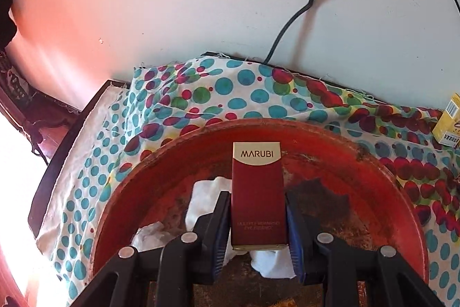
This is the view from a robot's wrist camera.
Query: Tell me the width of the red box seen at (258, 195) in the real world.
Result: 26 mm.
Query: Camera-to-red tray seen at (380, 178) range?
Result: 187 mm.
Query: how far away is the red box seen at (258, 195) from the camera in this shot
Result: 101 mm.
